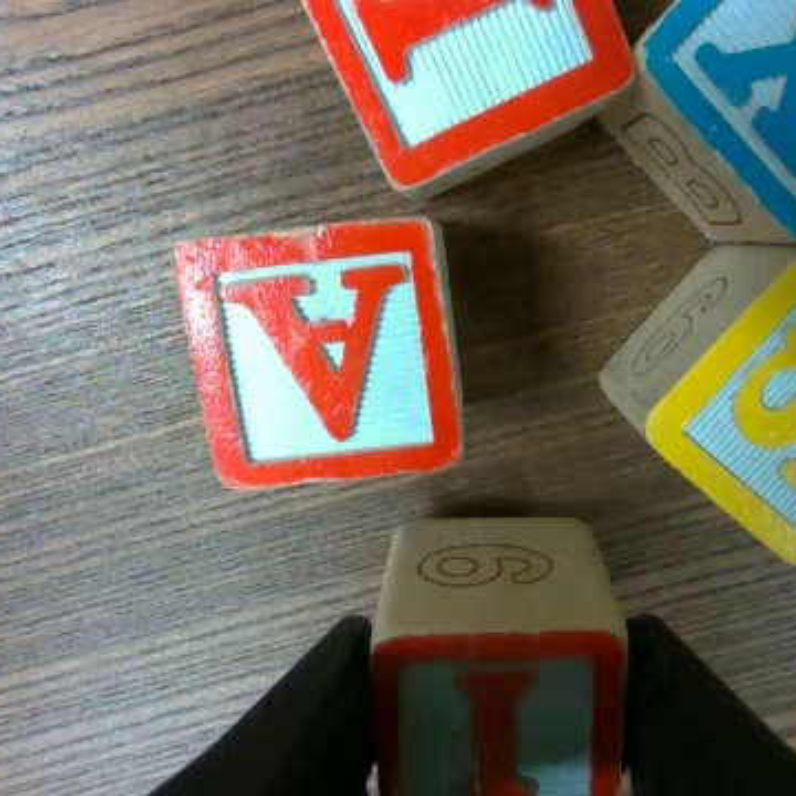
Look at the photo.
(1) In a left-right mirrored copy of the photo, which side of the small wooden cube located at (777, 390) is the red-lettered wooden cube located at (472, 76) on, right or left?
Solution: Right
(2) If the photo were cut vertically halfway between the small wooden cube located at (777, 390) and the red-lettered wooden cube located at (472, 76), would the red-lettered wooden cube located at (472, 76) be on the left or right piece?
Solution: Left
